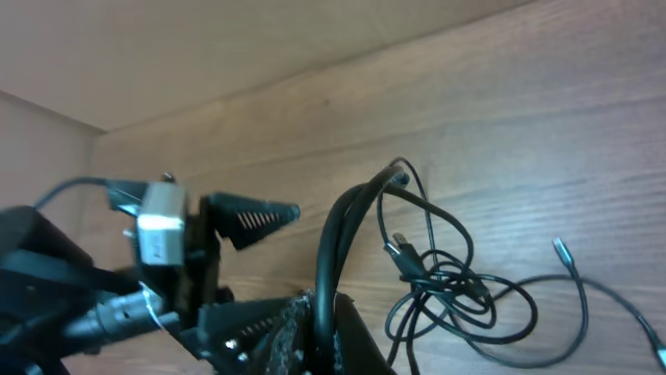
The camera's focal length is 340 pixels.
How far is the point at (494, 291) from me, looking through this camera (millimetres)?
around 405 millimetres

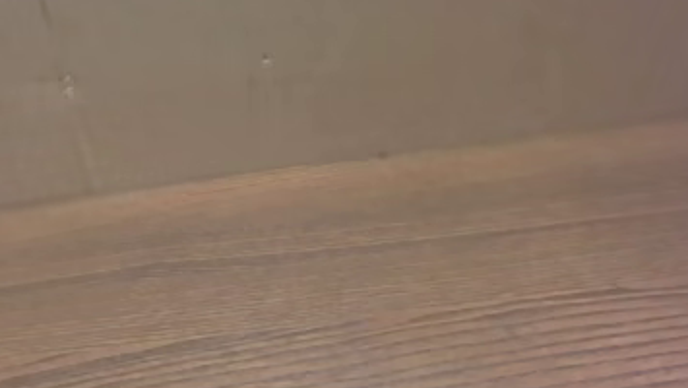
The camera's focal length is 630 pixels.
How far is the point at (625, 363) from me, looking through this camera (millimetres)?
around 364 millimetres

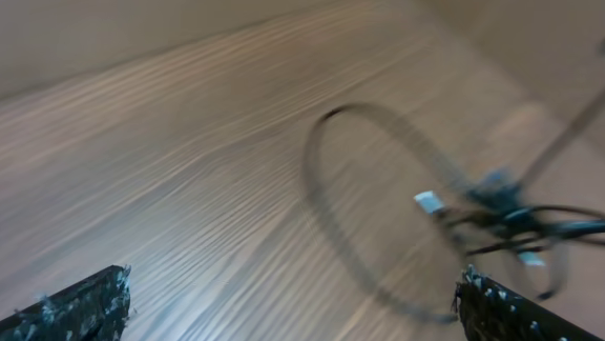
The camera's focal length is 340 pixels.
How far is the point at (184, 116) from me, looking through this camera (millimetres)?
around 382 millimetres

